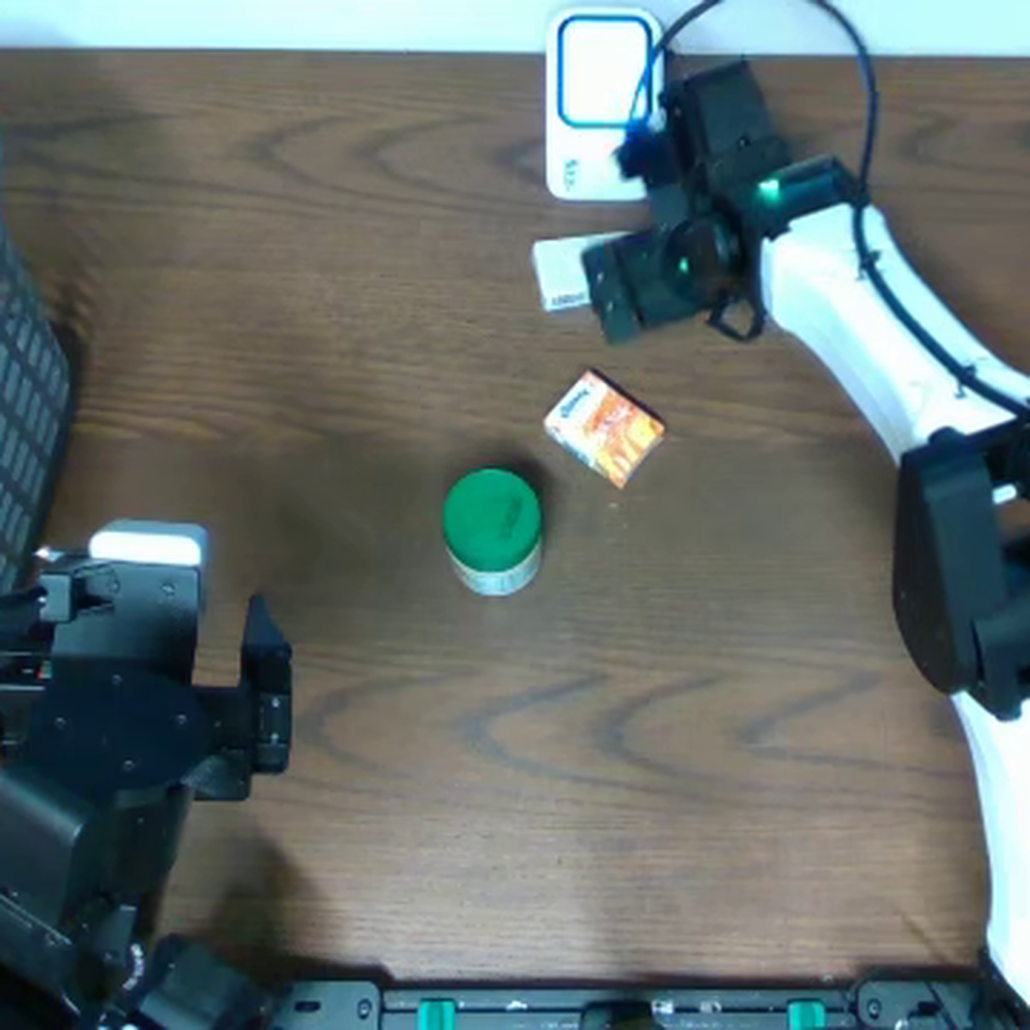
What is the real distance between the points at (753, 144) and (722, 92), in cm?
3.4
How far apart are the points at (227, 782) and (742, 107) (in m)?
0.47
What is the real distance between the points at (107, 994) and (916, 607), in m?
0.38
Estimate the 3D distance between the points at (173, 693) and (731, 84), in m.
0.49
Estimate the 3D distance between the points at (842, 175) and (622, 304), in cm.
21.9
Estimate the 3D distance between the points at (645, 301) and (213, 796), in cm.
44.9
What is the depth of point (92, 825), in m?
0.41
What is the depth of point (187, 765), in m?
0.42
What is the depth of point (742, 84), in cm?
74.8
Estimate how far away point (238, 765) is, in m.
0.56
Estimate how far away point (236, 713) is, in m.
0.54
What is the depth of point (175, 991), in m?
0.69
